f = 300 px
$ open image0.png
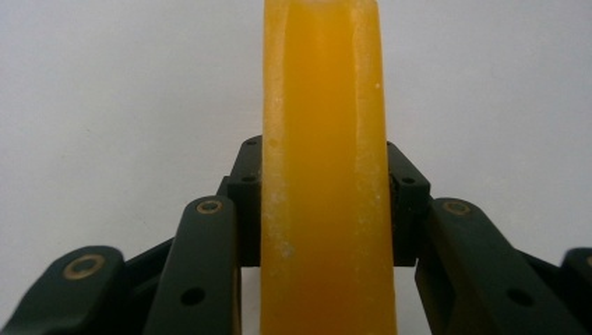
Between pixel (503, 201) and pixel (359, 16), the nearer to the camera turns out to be pixel (359, 16).
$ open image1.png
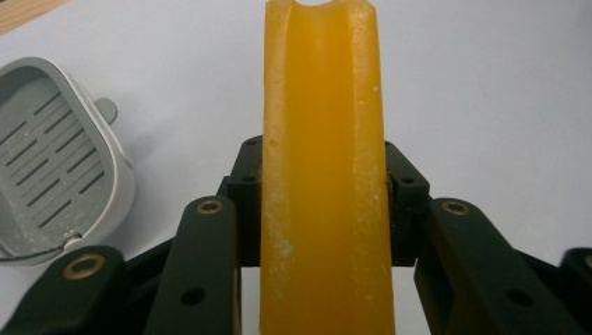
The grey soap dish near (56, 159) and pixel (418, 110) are 10.0 inches apart.
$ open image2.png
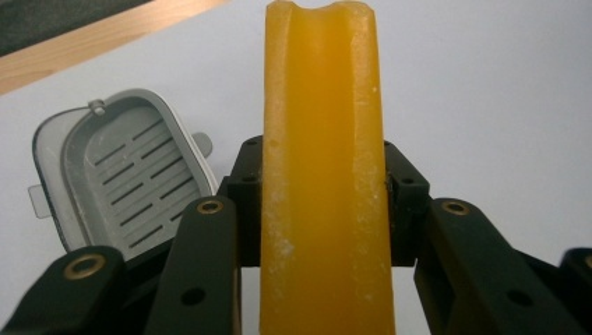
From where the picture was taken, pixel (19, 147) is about 9.3 inches away.
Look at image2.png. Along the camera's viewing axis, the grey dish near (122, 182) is 8.0 inches out.
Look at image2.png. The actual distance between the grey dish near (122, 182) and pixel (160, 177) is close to 1.1 inches.
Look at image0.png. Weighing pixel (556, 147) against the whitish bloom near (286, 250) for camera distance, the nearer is the whitish bloom near (286, 250).
